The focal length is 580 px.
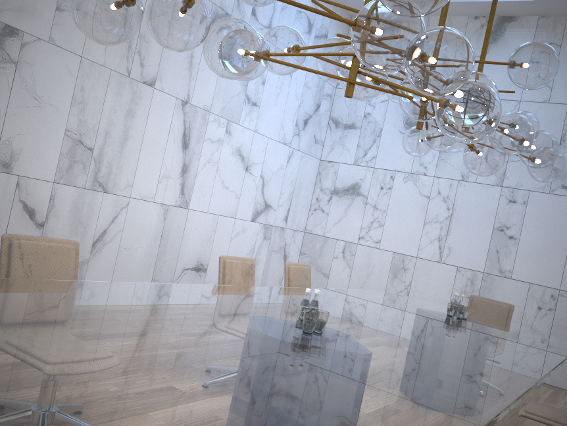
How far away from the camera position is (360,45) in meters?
2.19

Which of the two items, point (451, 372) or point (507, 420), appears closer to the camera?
point (451, 372)

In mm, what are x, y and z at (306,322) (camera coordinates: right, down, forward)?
(117, 551, 2926)

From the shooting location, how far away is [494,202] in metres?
8.33

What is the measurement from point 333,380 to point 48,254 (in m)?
1.87

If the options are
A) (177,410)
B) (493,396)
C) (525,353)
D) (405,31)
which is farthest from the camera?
(525,353)

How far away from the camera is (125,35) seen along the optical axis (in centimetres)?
236

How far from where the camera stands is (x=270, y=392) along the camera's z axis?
1.83 m

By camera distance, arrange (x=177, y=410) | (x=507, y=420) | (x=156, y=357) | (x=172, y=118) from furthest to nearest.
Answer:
(x=172, y=118) > (x=507, y=420) > (x=156, y=357) > (x=177, y=410)

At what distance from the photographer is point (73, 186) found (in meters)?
5.85

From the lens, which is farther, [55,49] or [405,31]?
[55,49]

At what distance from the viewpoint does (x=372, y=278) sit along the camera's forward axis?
915 cm

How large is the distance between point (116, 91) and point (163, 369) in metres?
4.82

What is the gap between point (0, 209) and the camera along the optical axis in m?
5.24

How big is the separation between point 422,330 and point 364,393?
2.05m

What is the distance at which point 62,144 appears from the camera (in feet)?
18.6

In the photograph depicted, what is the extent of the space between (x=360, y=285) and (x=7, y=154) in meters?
5.71

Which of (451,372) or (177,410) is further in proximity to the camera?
(451,372)

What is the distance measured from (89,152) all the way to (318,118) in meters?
4.55

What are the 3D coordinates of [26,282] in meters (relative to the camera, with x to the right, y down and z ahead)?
(-1.18, 0.32, 2.69)

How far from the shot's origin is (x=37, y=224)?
5.59 m

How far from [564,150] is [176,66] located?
5.27 m

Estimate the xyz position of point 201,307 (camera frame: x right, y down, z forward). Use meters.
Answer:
(-0.43, 0.49, 3.03)
